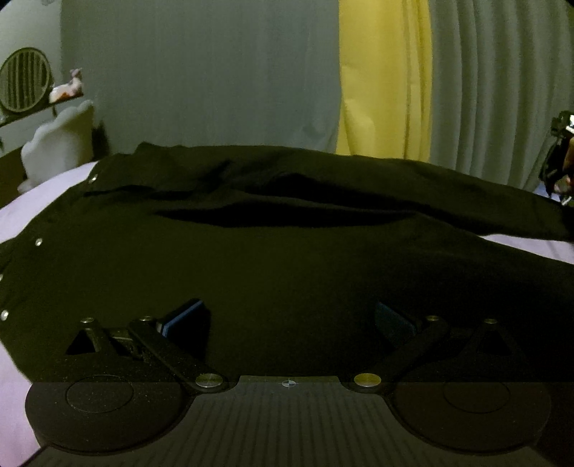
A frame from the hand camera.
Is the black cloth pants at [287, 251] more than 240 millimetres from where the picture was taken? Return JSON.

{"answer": false}

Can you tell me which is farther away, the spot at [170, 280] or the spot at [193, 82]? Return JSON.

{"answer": "spot at [193, 82]"}

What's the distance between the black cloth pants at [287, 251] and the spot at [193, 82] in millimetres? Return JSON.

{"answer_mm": 1132}

